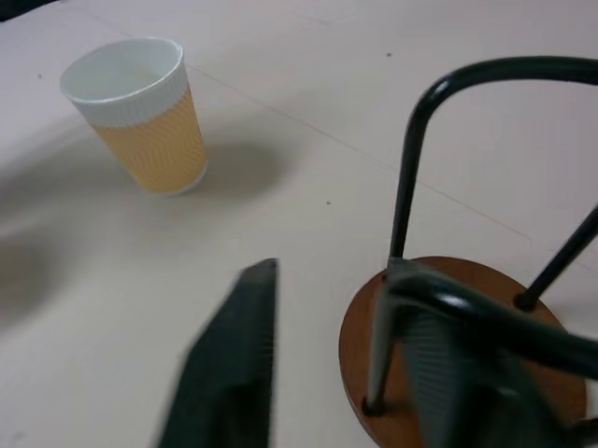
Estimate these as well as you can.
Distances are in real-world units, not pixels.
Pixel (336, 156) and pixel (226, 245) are 10.5 centimeters apart.
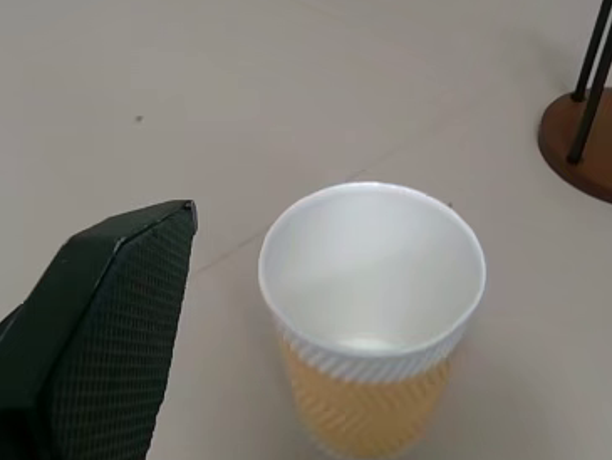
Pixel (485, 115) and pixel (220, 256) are 19.2 centimeters apart.
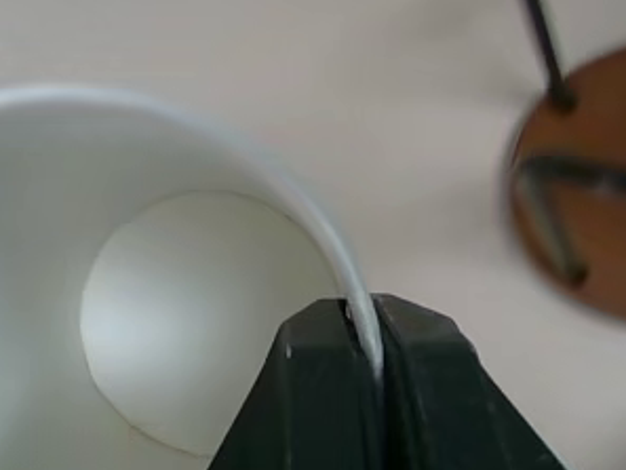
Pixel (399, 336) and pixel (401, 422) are 1.1 centimeters apart.
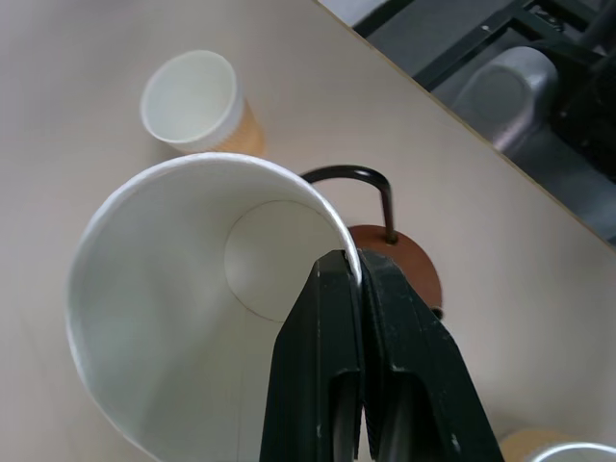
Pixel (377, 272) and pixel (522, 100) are 39.6 centimeters apart.
